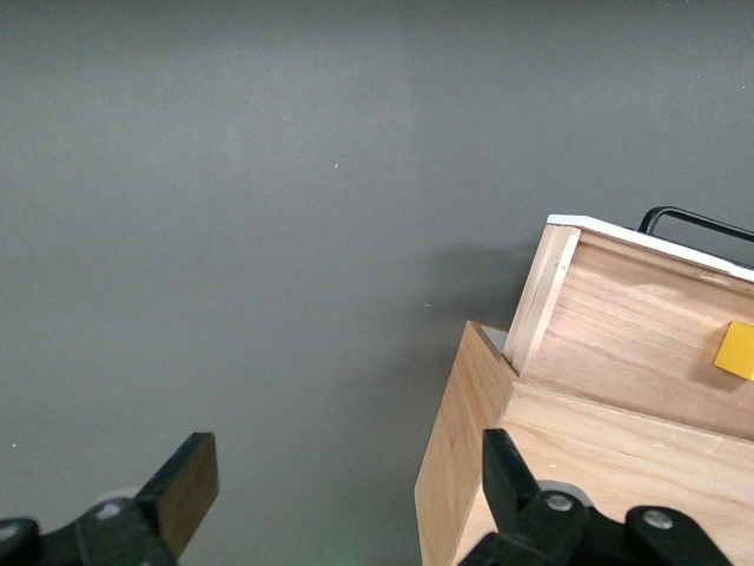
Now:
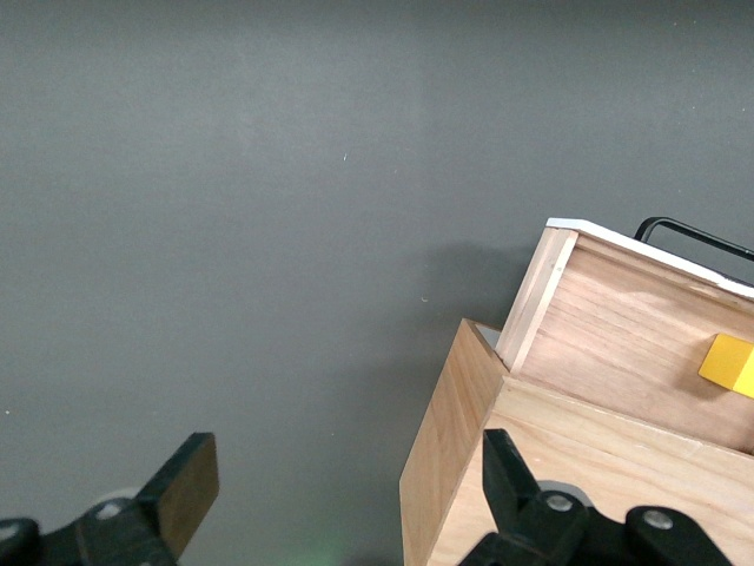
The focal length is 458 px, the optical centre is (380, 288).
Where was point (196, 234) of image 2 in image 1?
[191, 253]
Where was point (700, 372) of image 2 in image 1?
[716, 362]
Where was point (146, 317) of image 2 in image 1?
[147, 340]
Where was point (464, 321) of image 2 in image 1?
[469, 323]
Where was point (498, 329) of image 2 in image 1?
[505, 330]
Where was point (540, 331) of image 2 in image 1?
[548, 332]
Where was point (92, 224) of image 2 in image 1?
[85, 250]
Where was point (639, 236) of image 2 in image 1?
[643, 228]
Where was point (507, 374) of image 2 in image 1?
[516, 379]
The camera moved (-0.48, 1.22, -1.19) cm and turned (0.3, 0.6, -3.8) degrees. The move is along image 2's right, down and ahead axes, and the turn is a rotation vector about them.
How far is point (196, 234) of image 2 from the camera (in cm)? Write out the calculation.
In image 1: (191, 253)
Lens distortion: small
With the camera's turn undone = (191, 253) rotated by (-0.3, -0.6, 3.8) degrees = (188, 243)
Parallax in y = 243 - 234 = 9 px, too small to triangulate
Depth ≈ 57.8 cm
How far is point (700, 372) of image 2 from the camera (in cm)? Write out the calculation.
In image 1: (716, 362)
Lens distortion: small
With the camera's turn undone = (716, 362) rotated by (-0.3, -0.6, 3.8) degrees = (703, 386)
Parallax in y = 386 - 372 = 14 px
Pixels from centre = 386 - 288 = 98 px
Depth = (focal length × move down - pixels from centre × move ahead) / parallax = (458 × 1.22 - 98 × (-1.19)) / 14 = (558.76 - (-116.62)) / 14 = 675.38 / 14 = 48.2 cm
